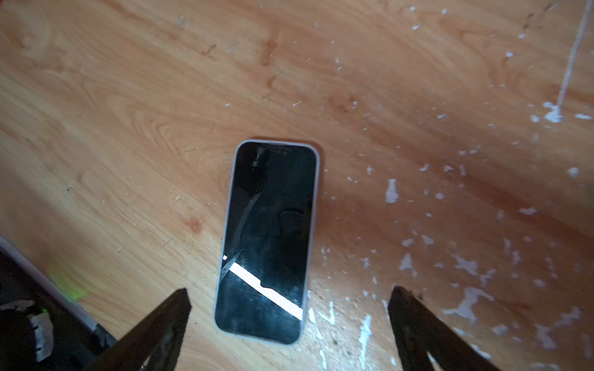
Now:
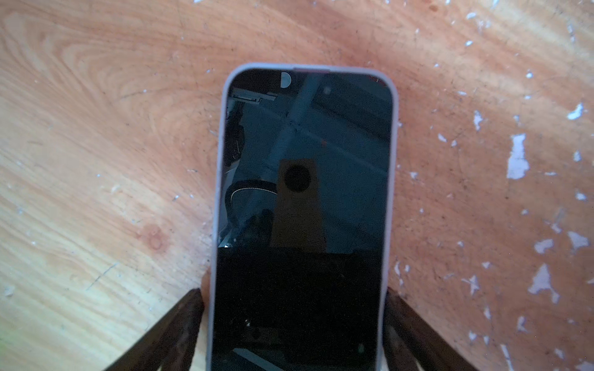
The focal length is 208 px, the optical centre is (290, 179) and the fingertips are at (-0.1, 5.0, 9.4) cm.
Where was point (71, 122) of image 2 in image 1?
[160, 163]
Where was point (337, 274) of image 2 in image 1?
[285, 248]
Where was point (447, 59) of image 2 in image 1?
[353, 137]
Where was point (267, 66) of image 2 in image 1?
[256, 141]
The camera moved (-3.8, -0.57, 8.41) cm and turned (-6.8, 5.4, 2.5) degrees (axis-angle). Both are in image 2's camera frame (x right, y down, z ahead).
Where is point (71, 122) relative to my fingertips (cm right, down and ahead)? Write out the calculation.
Same point in image 1: (160, 163)
Lens distortion: small
Corrected for the turn = (160, 163) rotated by (6.8, -5.4, -2.5) degrees = (127, 143)
Shift in x = 127 - 71 = 56 px
Pixels from centre = 127 - 290 = -163 px
Depth = (focal length × move right - pixels from centre × move ahead) / shift = (208 × (-3.8) - (-163) × 8.41) / 56 = (-790.4 - (-1370.83)) / 56 = 580.43 / 56 = 10.4 cm
Right of the camera ≈ -10.9 cm
Down from the camera ≈ -2.7 cm
Offset = (right, down, depth) - fingertips = (-10.9, -2.7, 10.4) - (-0.1, 5.0, 9.4) = (-10.8, -7.7, 1.0) cm
Between the fingers? no
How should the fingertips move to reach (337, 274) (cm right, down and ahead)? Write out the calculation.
Same point in image 1: (285, 248)
Lens distortion: small
Corrected for the turn = (285, 248) rotated by (6.8, -5.4, -2.5) degrees = (268, 222)
Shift in x = 268 - 337 = -69 px
Pixels from centre = 268 - 290 = -22 px
Depth = (focal length × move right - pixels from centre × move ahead) / shift = (208 × (-3.8) - (-22) × 8.41) / (-69) = (-790.4 - (-185.02)) / (-69) = -605.38 / (-69) = 8.8 cm
Right of the camera ≈ 2.0 cm
Down from the camera ≈ 3.8 cm
Offset = (right, down, depth) - fingertips = (2.0, 3.8, 8.8) - (-0.1, 5.0, 9.4) = (2.1, -1.2, -0.6) cm
Between the fingers? maybe
